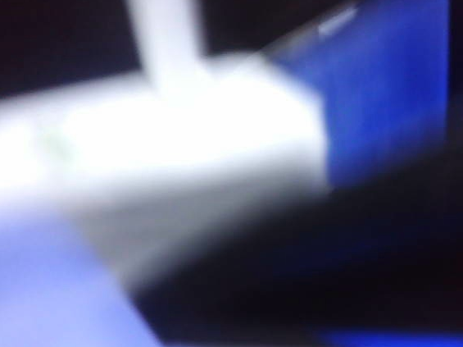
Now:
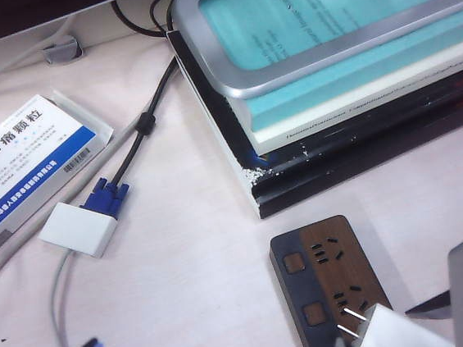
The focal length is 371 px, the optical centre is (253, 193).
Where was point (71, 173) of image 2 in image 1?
out of view
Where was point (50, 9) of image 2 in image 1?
out of view
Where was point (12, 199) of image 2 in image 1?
out of view
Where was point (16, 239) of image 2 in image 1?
out of view
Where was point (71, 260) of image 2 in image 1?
out of view
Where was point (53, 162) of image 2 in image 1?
out of view
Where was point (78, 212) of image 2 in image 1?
out of view
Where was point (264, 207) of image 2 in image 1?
out of view
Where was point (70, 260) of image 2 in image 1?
out of view
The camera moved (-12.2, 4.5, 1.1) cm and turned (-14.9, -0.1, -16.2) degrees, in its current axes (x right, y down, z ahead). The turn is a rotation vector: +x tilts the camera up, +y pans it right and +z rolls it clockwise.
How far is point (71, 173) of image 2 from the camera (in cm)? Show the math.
Same point in image 1: out of view, so can't triangulate
Depth ≈ 38.2 cm
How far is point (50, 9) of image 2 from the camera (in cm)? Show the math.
Same point in image 1: out of view, so can't triangulate
Depth ≈ 22.2 cm
